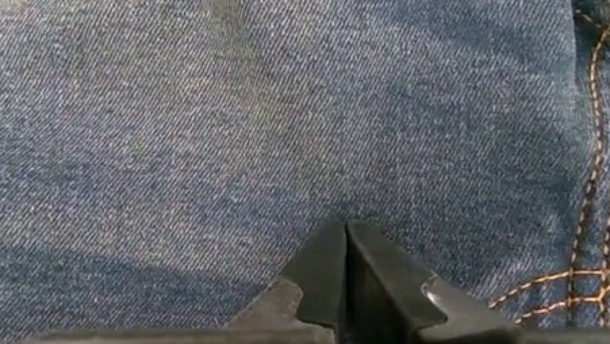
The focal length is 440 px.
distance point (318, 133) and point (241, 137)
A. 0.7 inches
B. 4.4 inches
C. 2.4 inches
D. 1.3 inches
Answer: A
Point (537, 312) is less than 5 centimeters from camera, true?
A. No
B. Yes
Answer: A
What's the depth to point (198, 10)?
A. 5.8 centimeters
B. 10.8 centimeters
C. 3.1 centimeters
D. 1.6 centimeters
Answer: B
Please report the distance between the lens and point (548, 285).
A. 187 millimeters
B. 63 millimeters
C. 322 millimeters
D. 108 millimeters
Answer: D
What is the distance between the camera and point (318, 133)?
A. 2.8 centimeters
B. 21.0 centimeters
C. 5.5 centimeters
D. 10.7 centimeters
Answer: D
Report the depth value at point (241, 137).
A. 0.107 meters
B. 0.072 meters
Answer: A
